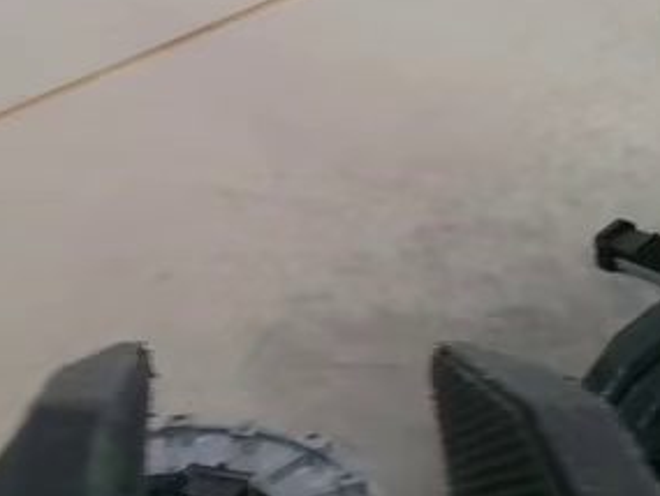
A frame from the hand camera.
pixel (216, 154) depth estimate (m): 0.329
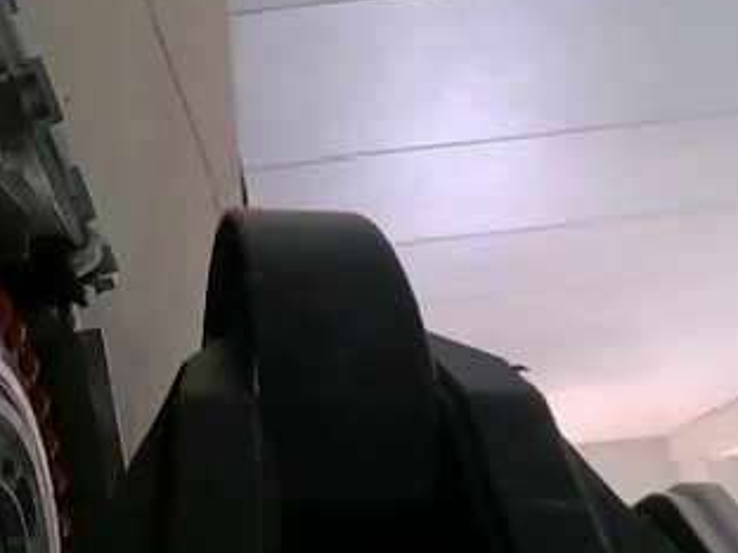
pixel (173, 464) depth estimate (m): 0.066
